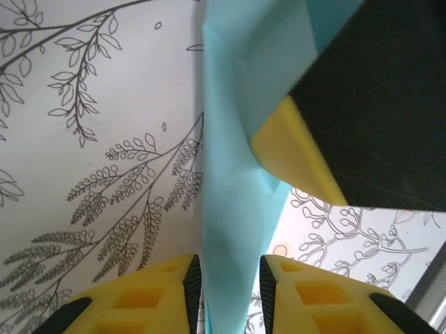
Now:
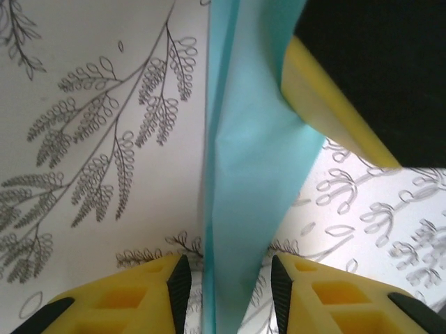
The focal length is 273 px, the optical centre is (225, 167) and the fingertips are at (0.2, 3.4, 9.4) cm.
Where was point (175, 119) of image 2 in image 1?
[199, 189]
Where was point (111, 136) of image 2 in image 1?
[144, 200]
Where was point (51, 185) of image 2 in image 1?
[81, 242]
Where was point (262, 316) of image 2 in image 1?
out of view
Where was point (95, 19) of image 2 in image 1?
[147, 103]
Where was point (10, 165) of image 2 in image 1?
[44, 223]
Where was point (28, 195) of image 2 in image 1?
[57, 251]
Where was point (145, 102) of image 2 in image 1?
[177, 173]
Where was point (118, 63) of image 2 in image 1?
[159, 140]
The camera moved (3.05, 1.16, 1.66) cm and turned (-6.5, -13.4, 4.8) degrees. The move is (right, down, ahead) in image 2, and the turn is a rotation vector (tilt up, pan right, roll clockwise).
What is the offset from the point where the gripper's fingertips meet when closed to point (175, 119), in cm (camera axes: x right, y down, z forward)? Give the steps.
In image 1: (199, 189)
Lens distortion: small
With the camera's turn undone = (199, 189) rotated by (6.5, 13.4, -4.8) degrees = (264, 157)
Disparity in x = 264 - 175 = 89 px
Pixels from centre = 264 - 225 = 39 px
Depth = (focal length × move right - pixels from centre × move ahead) / disparity = (273 × 3.05 - 39 × 1.66) / 89 = (832.65 - 64.74) / 89 = 767.91 / 89 = 8.6 cm
Right of the camera = (x - centre x) × depth / focal length = (175 - 225) × 8.6 / 273 = -1.6 cm
Down from the camera = (y - centre y) × depth / focal length = (119 - 167) × 8.6 / 273 = -1.5 cm
Offset = (right, down, depth) - fingertips = (-1.6, -1.5, 8.6) - (0.2, 3.4, 9.4) = (-1.8, -4.9, -0.8) cm
If I closed now, would that point be between the fingertips? no
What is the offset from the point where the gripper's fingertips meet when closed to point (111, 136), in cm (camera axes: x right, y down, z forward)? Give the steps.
In image 1: (144, 200)
Lens distortion: small
With the camera's turn undone = (144, 200) rotated by (6.5, 13.4, -4.8) degrees = (212, 172)
Disparity in x = 212 - 111 = 101 px
Pixels from centre = 212 - 225 = -13 px
Depth = (focal length × move right - pixels from centre × move ahead) / disparity = (273 × 3.05 - (-13) × 1.66) / 101 = (832.65 - (-21.58)) / 101 = 854.23 / 101 = 8.5 cm
Right of the camera = (x - centre x) × depth / focal length = (111 - 225) × 8.5 / 273 = -3.5 cm
Down from the camera = (y - centre y) × depth / focal length = (136 - 167) × 8.5 / 273 = -1.0 cm
Offset = (right, down, depth) - fingertips = (-3.5, -1.0, 8.5) - (0.2, 3.4, 9.4) = (-3.7, -4.4, -0.9) cm
If I closed now, would that point be between the fingertips? no
